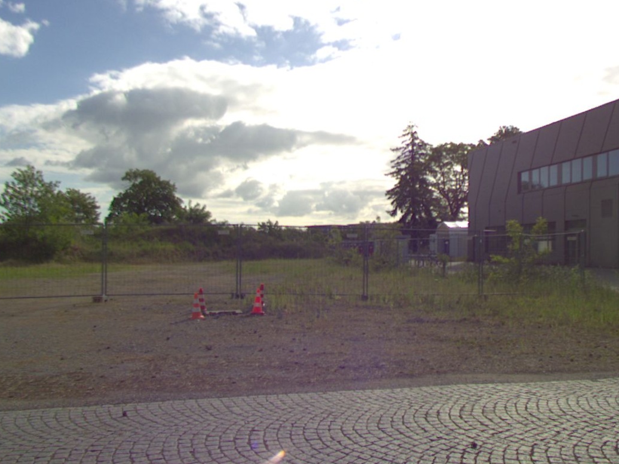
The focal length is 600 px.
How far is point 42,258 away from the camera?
163ft

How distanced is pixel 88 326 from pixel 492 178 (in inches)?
1710

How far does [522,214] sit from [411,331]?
37.8 meters

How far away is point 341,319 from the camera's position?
1225 cm

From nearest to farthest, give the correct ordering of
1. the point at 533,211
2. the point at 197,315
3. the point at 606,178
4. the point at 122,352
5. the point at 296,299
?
the point at 122,352
the point at 197,315
the point at 296,299
the point at 606,178
the point at 533,211

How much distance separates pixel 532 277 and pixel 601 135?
66.2 feet

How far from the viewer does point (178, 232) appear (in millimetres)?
70955

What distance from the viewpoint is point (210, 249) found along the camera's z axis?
6904cm

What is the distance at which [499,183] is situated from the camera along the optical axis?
160 feet

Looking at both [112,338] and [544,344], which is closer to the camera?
[544,344]

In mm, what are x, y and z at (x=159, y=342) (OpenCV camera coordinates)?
(-2380, 1725, 9675)

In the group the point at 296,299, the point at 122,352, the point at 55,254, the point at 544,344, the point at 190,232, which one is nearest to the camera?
the point at 122,352

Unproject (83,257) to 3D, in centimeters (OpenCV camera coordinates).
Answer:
(-1976, 223, 5379)

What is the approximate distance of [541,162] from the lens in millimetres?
42760

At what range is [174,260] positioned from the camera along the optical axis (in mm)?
60914

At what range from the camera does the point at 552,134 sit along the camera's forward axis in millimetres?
41264

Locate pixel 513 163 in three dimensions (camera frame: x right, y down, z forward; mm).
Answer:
(16245, -5260, 46564)

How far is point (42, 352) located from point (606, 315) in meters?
9.99

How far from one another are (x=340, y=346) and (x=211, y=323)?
11.0 ft

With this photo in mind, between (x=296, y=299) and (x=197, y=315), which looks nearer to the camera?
(x=197, y=315)

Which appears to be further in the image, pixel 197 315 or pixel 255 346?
pixel 197 315

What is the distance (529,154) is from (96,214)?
186ft

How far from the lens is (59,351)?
8913mm
